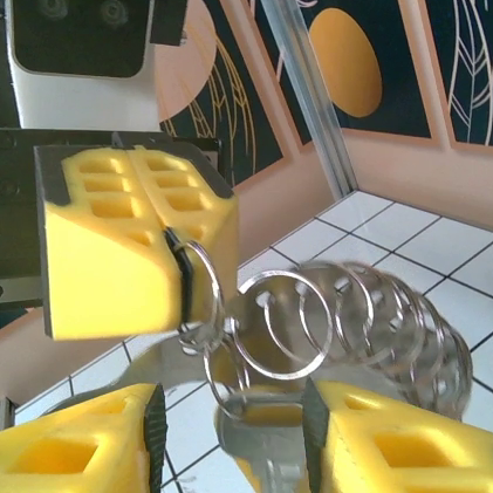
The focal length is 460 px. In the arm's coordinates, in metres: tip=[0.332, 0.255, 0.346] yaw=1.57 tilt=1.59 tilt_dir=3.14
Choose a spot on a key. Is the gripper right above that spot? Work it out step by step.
Key: pixel (279, 465)
Going straight down, the gripper lands at: (251, 436)
Error right in the image ≈ 0.002 m
Error up in the image ≈ 0.000 m
Image right, in the arm's axes = (cos(yaw), sin(yaw)) = (cos(1.57), sin(1.57)) = (0.001, 1.000)
Image up, in the arm's axes = (-sin(yaw), cos(yaw)) = (-1.000, 0.001)
Move = error right * image right + error up * image up = 0.002 * (0.001, 1.000) + 0.000 * (-1.000, 0.001) = (0.000, 0.002) m
New position = tip + move = (0.332, 0.255) + (0.000, 0.002) = (0.332, 0.257) m
Distance to move = sqrt(0.000^2 + 0.002^2) = 0.002 m
Lined up (within 0.02 m)? 0.002 < 0.02, so yes
